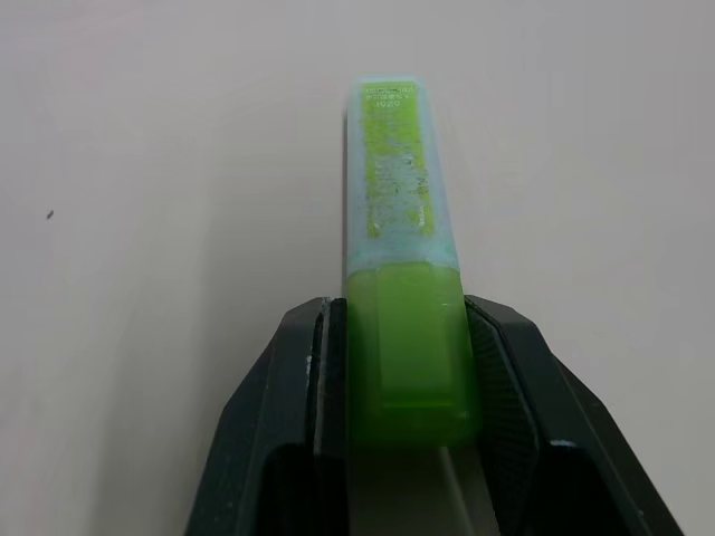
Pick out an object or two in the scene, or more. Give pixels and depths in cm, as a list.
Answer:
- highlighter (401, 290): 8.5 cm

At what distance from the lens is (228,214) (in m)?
0.129

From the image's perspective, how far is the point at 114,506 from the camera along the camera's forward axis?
0.281 feet

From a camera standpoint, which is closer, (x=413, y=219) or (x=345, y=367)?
(x=345, y=367)

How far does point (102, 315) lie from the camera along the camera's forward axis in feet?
0.368

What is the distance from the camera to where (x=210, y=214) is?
5.11 inches

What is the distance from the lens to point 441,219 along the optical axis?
0.315 ft

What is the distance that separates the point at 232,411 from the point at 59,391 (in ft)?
0.212

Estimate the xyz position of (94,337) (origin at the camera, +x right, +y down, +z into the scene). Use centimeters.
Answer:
(-6.4, 1.8, 10.8)

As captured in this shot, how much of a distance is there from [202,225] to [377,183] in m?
0.057

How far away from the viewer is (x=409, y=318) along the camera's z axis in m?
0.081

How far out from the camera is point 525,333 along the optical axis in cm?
7.3

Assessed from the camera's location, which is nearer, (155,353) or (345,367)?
(345,367)

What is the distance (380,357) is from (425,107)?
72 mm

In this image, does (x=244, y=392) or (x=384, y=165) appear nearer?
(x=244, y=392)

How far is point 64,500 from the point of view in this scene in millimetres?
87

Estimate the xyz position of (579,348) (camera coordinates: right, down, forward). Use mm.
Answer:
(53, 19, 101)

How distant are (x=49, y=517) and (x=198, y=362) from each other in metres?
0.040
